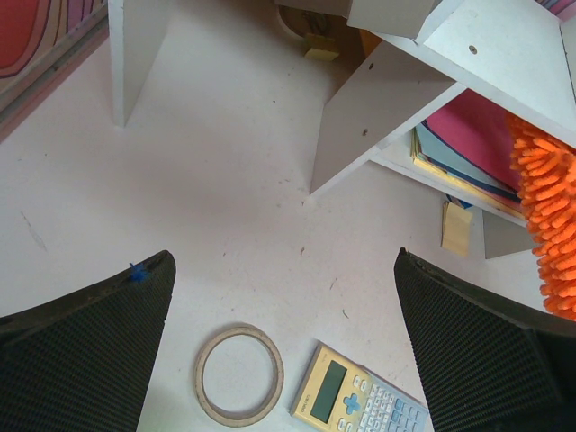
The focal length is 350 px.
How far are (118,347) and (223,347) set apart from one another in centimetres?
27.9

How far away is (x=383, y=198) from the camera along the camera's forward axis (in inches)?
20.26

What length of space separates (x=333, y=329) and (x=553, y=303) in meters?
0.225

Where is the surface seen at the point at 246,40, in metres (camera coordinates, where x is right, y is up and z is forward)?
(-0.060, 0.251, 0.502)

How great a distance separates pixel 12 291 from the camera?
0.305 m

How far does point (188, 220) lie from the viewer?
1.272ft

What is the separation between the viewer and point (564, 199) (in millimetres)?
334

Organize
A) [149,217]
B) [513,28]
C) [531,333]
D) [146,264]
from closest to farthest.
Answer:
[531,333], [146,264], [513,28], [149,217]

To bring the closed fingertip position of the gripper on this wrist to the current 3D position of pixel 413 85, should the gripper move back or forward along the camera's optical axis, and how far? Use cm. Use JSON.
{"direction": "forward", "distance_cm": 16.3}

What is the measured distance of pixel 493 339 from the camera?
7.9cm

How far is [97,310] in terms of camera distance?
0.088m

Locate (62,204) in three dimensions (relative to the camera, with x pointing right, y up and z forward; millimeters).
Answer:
(-220, 11, 342)

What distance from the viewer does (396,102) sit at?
1.088ft

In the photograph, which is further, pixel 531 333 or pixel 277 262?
pixel 277 262

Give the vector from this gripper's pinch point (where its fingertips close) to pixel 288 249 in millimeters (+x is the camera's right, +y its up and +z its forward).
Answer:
(2, -23, 277)

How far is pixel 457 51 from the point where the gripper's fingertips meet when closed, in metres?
0.211

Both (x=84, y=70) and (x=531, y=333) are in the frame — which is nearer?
(x=531, y=333)

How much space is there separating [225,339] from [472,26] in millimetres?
357

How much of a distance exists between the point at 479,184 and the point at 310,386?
0.295 meters

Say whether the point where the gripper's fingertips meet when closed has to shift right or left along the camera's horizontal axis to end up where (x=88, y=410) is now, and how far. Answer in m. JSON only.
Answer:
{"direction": "left", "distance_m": 0.047}

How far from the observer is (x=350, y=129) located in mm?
408

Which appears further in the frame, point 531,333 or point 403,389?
point 403,389

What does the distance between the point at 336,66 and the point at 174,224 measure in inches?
14.41

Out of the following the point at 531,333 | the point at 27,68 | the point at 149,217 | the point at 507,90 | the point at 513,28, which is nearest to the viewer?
the point at 531,333

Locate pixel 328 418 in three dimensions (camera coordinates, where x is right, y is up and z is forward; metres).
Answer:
(0.042, -0.212, 0.366)

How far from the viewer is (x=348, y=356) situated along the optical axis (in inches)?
16.27

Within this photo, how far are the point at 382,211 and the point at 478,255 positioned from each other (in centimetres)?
18.8
